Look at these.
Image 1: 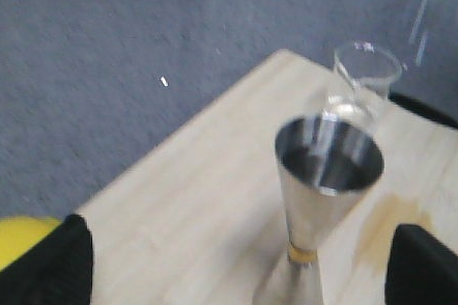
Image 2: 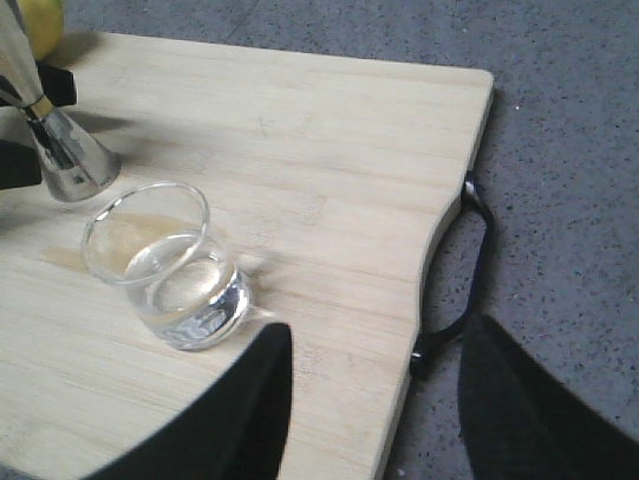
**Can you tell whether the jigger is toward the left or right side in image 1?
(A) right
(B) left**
(A) right

